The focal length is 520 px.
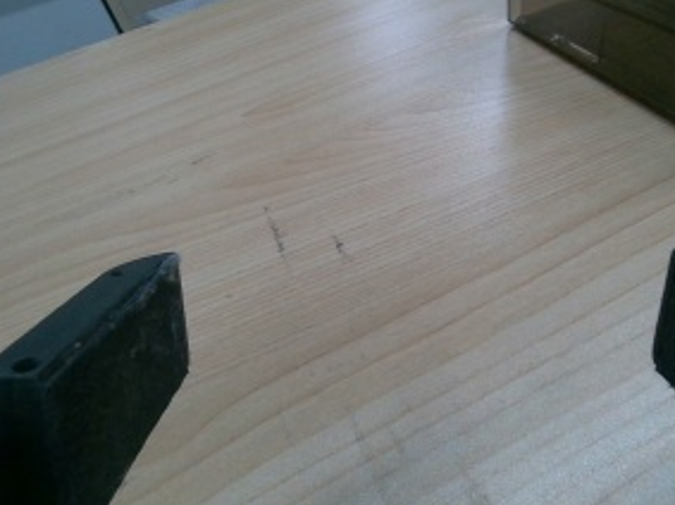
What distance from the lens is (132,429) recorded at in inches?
3.05

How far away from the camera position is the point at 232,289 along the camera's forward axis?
7.58 inches

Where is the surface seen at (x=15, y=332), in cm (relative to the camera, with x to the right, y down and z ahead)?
(-12.2, 3.0, 20.1)

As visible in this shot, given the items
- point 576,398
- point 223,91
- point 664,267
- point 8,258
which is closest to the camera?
point 576,398

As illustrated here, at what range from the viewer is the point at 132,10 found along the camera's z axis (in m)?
1.21

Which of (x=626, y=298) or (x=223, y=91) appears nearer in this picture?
(x=626, y=298)

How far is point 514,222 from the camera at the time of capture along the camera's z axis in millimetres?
186

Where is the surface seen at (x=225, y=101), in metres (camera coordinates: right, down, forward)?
(-0.063, -0.085, 0.291)

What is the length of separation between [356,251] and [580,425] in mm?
94

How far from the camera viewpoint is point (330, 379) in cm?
15.9

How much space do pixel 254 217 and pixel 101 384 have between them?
0.499 ft

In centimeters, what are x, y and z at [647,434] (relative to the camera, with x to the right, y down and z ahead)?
(8.0, 4.7, 12.9)

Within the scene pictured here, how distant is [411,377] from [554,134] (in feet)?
0.42

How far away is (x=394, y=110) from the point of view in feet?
0.82

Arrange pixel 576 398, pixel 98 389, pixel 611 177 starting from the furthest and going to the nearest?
pixel 611 177, pixel 576 398, pixel 98 389

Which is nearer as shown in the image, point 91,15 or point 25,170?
point 25,170

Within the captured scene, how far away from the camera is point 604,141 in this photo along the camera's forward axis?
0.20m

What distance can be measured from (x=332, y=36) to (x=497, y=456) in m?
0.27

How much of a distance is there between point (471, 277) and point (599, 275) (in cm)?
4.1

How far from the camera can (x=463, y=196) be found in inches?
7.89

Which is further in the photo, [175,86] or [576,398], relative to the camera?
[175,86]

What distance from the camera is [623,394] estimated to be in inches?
5.39

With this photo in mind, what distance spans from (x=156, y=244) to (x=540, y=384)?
6.20 inches
